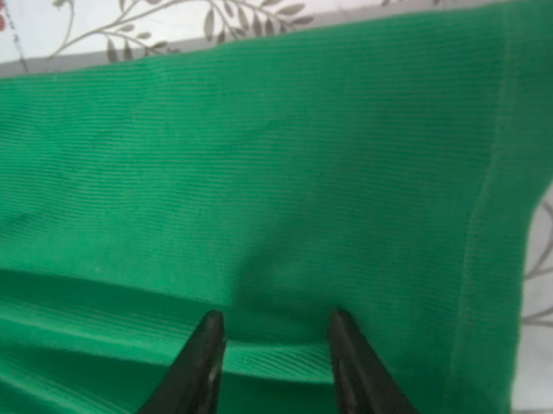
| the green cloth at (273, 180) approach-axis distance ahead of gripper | 2.1 centimeters. |
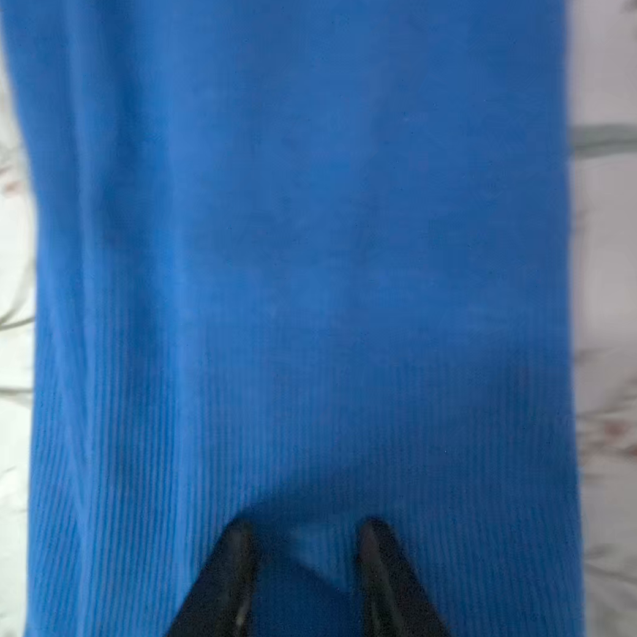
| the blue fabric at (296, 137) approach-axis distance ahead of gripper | 4.1 centimeters. |
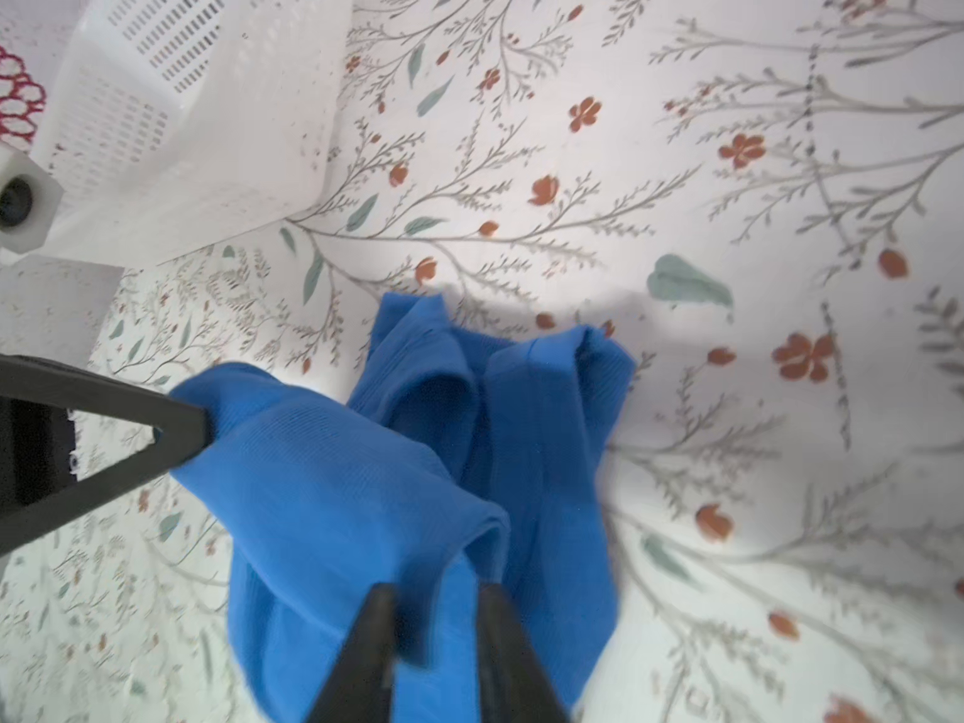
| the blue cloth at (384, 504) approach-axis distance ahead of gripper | 1.9 centimeters. |
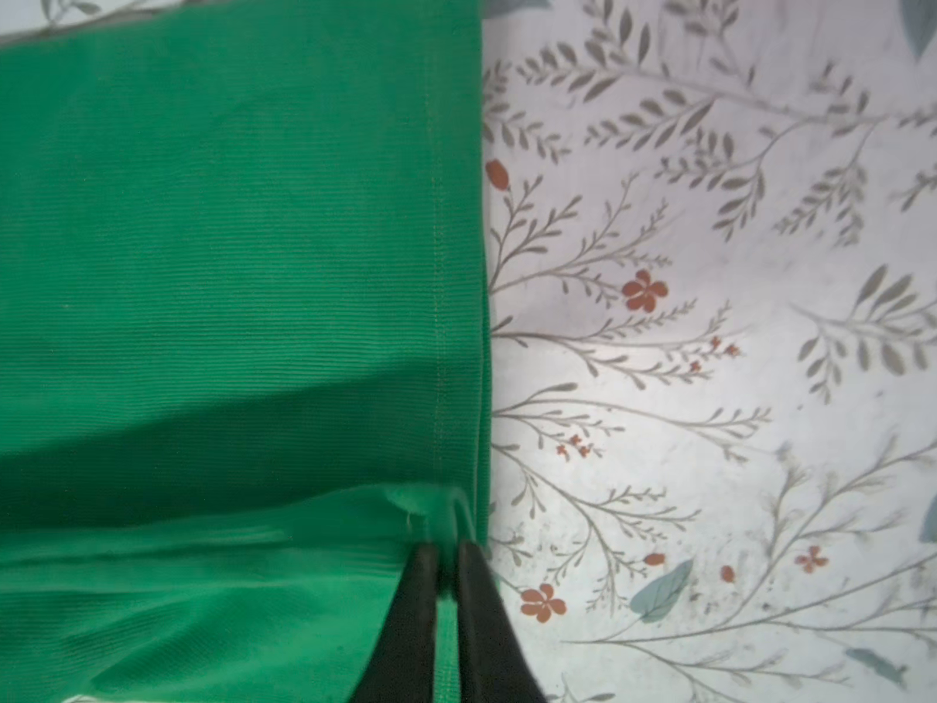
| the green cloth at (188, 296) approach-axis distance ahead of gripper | 6.1 centimeters. |
